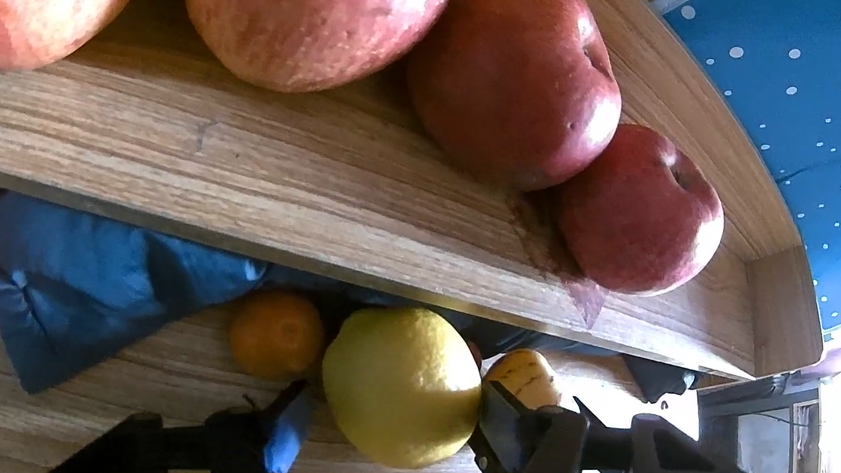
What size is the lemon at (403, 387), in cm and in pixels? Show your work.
Real size ~ 5.2 cm
Edges: (325, 391), (480, 385)
Apparent size = sqrt((480 - 325)**2 + (391 - 385)**2) = 155 px
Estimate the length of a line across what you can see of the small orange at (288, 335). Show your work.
Real size ~ 3.4 cm
Edges: (229, 335), (325, 335)
Apparent size = 325 - 229 = 96 px
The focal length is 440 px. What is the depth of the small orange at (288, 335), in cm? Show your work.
Distance = focal length * real size / apparent size = 440 * 3.4 / 96 = 15.6 cm
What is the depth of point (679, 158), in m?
0.134
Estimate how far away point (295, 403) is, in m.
0.121
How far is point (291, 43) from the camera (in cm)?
8.3
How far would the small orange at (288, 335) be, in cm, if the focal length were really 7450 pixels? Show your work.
Distance = focal length * real size / apparent size = 7450 * 3.4 / 96 = 263.9 cm
